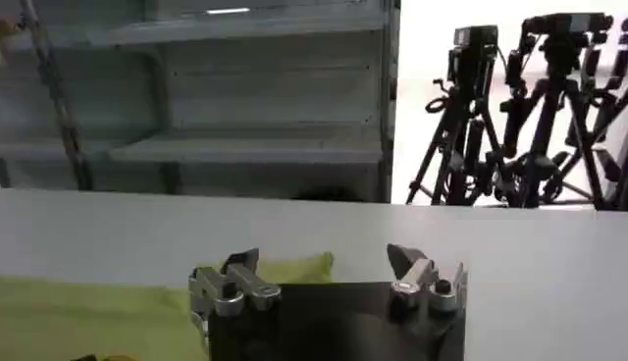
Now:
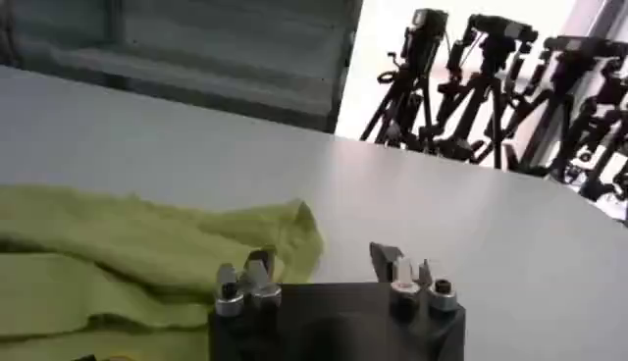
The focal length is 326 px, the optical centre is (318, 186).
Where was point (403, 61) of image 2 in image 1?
[452, 85]
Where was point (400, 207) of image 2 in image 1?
[516, 320]
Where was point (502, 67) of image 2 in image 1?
[575, 66]
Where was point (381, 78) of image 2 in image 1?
[429, 108]
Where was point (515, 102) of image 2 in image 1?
[599, 100]
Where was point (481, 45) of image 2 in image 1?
[541, 48]
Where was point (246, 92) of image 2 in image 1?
[291, 154]
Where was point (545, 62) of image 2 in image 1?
[626, 46]
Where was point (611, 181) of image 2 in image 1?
out of view
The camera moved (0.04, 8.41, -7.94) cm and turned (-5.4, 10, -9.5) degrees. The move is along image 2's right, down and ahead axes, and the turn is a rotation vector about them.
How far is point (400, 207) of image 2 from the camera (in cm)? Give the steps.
Match in image 1: (516, 320)
Lens distortion: small
With the camera's turn undone = (516, 320) rotated by (5.4, -10, 9.5) degrees = (421, 299)
Disparity in y = 299 − 207 = 92 px
Pixels from centre = 299 − 186 = 113 px
Depth = (focal length × move down − pixels from centre × move ahead) ÷ disparity = (326 × 8.41 − 113 × (-7.94)) ÷ 92 = (2741.66 − (-897.22)) ÷ 92 = 3638.88 ÷ 92 = 39.6 cm
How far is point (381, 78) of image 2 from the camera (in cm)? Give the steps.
Match in image 1: (429, 108)
Lens distortion: small
With the camera's turn undone = (429, 108) rotated by (5.4, -10, 9.5) degrees = (384, 94)
Disparity in y = 94 − 78 = 16 px
Pixels from centre = 94 − 186 = -92 px
Depth = (focal length × move down − pixels from centre × move ahead) ÷ disparity = (326 × 8.41 − (-92) × (-7.94)) ÷ 16 = (2741.66 − 730.48) ÷ 16 = 2011.18 ÷ 16 = 125.7 cm
